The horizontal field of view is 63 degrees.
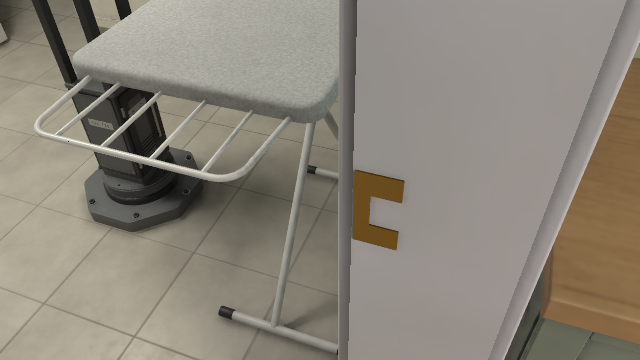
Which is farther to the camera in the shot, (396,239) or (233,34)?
(233,34)

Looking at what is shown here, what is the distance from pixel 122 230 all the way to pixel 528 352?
1.369 meters

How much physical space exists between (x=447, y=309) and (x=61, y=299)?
4.496ft

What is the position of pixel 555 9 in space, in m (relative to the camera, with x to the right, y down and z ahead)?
(0.110, -0.080, 0.242)

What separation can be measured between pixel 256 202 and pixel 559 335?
4.152 feet

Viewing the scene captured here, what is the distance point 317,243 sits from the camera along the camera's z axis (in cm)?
160.8

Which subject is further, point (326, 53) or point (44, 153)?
point (44, 153)

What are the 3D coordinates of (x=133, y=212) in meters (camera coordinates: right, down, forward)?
(-0.596, 0.104, 1.661)

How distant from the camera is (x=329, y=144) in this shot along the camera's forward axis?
1.969 m

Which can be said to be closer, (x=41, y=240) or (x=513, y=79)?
(x=513, y=79)

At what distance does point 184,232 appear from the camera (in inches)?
65.13

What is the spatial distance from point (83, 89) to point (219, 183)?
55.1 centimetres

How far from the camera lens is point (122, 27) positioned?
77.9cm

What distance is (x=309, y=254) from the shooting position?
157.6 centimetres

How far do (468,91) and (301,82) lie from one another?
390 millimetres

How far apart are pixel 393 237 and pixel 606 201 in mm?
350

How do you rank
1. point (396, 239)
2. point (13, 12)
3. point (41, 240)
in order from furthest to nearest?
point (13, 12)
point (41, 240)
point (396, 239)

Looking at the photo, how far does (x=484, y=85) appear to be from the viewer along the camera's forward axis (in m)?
0.280

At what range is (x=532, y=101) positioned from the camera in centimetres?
27.6

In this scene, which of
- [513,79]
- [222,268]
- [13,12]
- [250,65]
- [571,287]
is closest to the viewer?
[513,79]

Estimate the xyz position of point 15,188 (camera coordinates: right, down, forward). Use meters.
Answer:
(-1.070, 0.030, 1.827)

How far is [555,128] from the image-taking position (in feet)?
0.923

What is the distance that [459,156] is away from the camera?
12.44 inches
